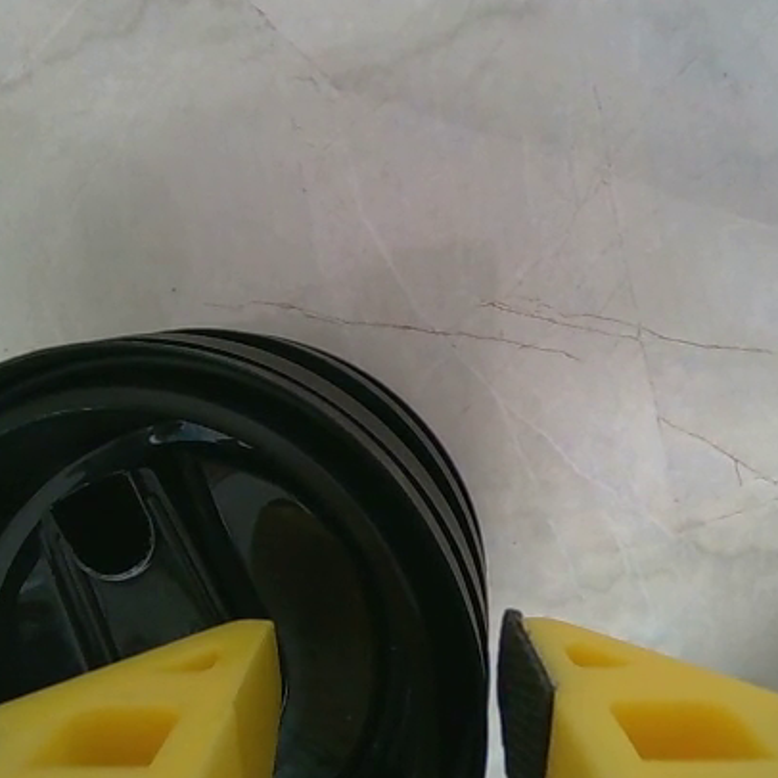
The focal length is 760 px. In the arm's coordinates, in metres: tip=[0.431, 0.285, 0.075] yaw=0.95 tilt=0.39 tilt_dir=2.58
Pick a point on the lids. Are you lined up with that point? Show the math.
Lids: pixel (121, 545)
Spot straight below the gripper: (393, 633)
Gap right in the picture ≈ -0.041 m
Gap up in the picture ≈ 0.009 m
Picture right, in the arm's axes = (cos(yaw), sin(yaw)) = (cos(0.95), sin(0.95)) = (0.582, 0.813)
Picture up, in the arm's axes = (-sin(yaw), cos(yaw)) = (-0.813, 0.582)
Move = gap right * picture right + gap up * picture up = -0.041 * (0.582, 0.813) + 0.009 * (-0.813, 0.582) = (-0.031, -0.028) m
New position = tip + move = (0.431, 0.285) + (-0.031, -0.028) = (0.400, 0.257) m
Length of the move = sqrt((-0.031)^2 + (-0.028)^2) = 0.042 m
Lined up (within 0.02 m)? 0.042 >= 0.02, so no
